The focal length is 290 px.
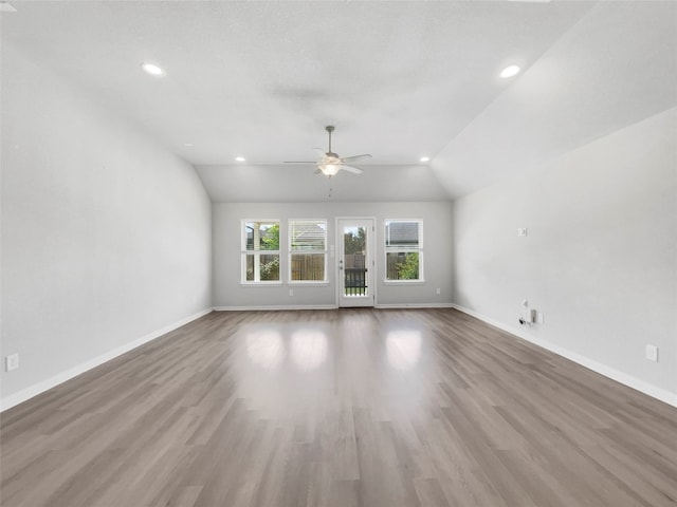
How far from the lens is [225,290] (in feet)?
21.5

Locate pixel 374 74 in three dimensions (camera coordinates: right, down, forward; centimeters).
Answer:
(34, -166, 272)

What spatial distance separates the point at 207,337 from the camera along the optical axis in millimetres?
4391

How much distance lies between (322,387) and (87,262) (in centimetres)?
280

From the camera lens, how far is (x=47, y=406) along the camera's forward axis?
2.37 metres

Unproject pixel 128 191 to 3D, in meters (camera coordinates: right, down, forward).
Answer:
(-2.69, -0.79, 3.76)

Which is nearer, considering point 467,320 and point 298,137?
point 298,137

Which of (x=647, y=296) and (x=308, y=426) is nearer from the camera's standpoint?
(x=308, y=426)

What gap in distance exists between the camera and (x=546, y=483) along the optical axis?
1535mm

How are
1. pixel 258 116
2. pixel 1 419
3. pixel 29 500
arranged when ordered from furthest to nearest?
pixel 258 116, pixel 1 419, pixel 29 500

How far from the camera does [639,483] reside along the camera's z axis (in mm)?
1533

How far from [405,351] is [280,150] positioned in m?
3.53

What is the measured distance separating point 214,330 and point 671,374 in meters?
5.35

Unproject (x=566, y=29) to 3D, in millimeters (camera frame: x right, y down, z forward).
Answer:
(1710, -1687, 2207)

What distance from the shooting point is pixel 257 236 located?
22.3 feet

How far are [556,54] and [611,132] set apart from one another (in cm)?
107

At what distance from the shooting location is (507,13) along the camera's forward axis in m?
2.05

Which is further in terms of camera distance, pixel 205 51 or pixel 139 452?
pixel 205 51

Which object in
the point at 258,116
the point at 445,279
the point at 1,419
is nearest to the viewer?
the point at 1,419

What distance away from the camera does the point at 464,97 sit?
10.4 feet

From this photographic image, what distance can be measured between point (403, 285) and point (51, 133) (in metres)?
6.06

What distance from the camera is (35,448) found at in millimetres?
1836

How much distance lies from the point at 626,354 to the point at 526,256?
1690 millimetres
